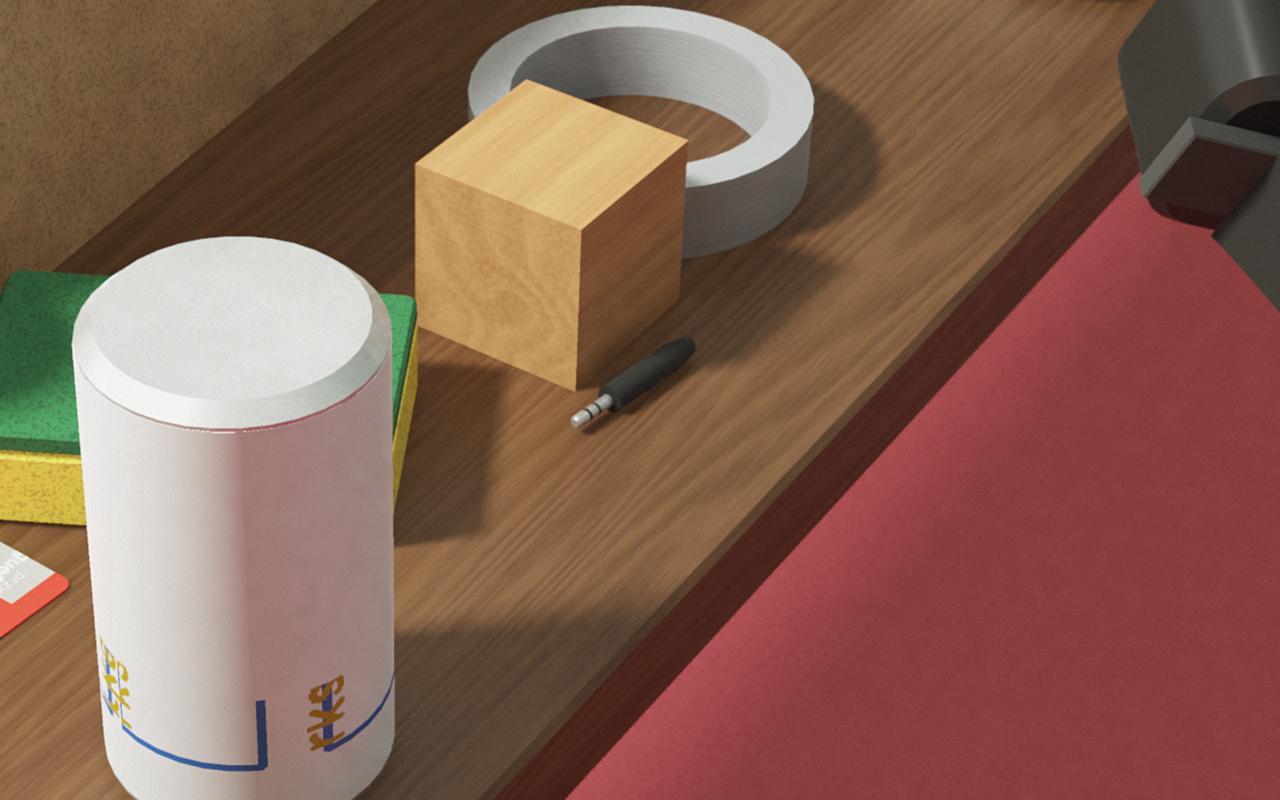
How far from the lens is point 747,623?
6.638 ft

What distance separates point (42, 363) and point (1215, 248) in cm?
167.9

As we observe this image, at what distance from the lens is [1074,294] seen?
2325 mm

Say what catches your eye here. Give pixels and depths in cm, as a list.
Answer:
- can (240, 521): 65.9 cm

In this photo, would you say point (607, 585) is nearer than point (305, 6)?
Yes

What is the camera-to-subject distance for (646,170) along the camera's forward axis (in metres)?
0.845

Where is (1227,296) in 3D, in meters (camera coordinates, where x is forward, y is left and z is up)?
(2.331, -0.426, 0.075)

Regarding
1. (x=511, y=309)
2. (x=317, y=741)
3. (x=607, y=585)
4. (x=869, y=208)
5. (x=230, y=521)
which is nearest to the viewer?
(x=230, y=521)

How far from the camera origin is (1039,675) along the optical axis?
1.996 m

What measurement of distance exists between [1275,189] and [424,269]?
255mm

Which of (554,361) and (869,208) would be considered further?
(869,208)

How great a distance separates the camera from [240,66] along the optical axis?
37.27 inches

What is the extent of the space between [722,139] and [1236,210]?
0.270m

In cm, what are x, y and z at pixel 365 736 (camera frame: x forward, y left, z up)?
(71.5, 6.1, -7.5)

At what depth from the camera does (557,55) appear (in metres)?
0.954

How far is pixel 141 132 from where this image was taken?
0.908 metres

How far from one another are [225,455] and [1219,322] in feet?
5.679

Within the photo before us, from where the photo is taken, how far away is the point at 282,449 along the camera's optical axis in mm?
650
